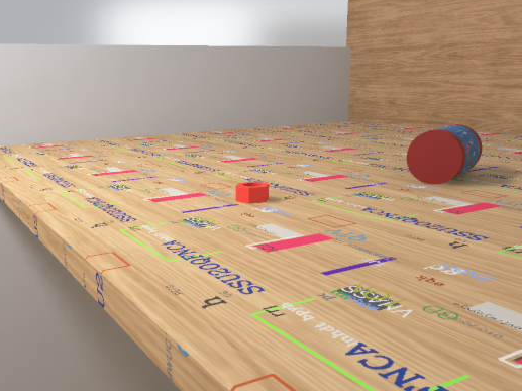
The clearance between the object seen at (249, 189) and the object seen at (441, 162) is 19.2 centimetres.
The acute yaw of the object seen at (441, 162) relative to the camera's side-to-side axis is 58 degrees.
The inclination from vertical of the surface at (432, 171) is 0 degrees.
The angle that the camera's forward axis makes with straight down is 78 degrees.
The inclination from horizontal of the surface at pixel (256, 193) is 90 degrees.
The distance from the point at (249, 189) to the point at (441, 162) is 24.1 centimetres.
